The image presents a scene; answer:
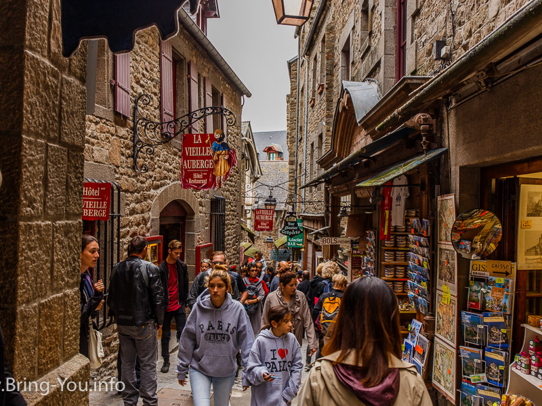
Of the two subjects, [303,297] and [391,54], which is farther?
[391,54]

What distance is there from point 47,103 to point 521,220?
13.1ft

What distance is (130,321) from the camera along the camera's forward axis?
15.5ft

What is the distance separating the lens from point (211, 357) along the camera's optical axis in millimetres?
3911

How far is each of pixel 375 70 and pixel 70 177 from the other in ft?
23.1

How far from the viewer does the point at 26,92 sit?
2.00 m

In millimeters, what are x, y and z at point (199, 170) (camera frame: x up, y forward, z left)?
(576, 7910, 1282)

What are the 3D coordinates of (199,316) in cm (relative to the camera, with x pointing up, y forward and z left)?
(-104, 405, 66)

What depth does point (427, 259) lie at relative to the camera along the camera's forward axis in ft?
16.5

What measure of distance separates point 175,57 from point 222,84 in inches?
143

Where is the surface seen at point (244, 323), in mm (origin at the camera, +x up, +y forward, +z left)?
(-1121, 4128, 251)

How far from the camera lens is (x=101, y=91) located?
6255mm

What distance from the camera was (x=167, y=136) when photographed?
838 centimetres

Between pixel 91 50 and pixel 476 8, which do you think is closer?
pixel 91 50

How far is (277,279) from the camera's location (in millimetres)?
7916

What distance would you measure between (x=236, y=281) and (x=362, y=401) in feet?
15.9

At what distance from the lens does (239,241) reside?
15624 millimetres

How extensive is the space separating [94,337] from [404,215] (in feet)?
14.0

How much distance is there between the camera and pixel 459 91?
14.7 ft

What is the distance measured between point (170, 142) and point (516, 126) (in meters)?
6.51

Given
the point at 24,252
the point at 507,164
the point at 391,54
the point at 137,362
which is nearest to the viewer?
the point at 24,252

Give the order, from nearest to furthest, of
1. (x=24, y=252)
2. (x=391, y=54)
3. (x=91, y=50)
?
1. (x=24, y=252)
2. (x=91, y=50)
3. (x=391, y=54)

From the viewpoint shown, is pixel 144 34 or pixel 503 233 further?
pixel 144 34
